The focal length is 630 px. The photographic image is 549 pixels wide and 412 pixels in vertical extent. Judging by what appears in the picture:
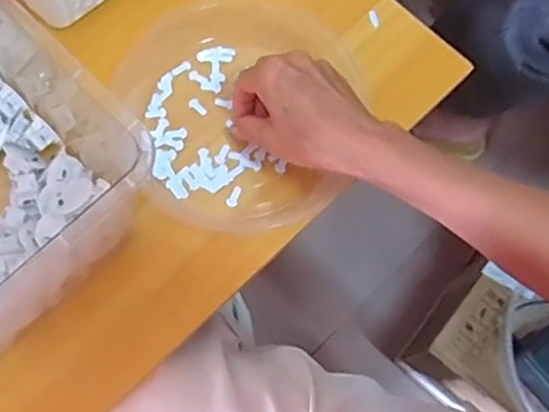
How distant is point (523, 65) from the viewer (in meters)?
0.635

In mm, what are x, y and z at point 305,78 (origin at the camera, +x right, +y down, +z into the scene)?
(19, -83, 412)

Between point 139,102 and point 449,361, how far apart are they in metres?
0.505

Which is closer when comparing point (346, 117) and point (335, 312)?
point (346, 117)

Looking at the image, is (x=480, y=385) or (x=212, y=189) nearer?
(x=212, y=189)

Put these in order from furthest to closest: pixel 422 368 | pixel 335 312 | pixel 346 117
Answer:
pixel 335 312
pixel 422 368
pixel 346 117

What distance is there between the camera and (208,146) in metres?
0.481

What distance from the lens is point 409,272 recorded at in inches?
36.54

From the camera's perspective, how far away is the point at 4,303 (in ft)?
1.277

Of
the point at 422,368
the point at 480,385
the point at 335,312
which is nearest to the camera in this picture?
the point at 480,385

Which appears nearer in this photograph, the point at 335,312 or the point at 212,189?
the point at 212,189

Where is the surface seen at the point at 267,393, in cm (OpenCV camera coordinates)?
(-0.6, 13.5, 45.8)

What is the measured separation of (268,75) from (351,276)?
582 millimetres

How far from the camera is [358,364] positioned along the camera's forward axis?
95.1cm

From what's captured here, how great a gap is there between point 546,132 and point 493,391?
605 millimetres

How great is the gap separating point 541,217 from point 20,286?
317 mm

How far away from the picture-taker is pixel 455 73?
534 mm

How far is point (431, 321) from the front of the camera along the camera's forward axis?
3.036ft

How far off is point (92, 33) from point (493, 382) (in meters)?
0.598

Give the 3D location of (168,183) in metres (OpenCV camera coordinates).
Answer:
(-0.081, -0.017, 0.468)

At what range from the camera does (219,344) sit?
47.7cm

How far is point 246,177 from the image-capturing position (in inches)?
18.76

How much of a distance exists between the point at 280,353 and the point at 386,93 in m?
0.231
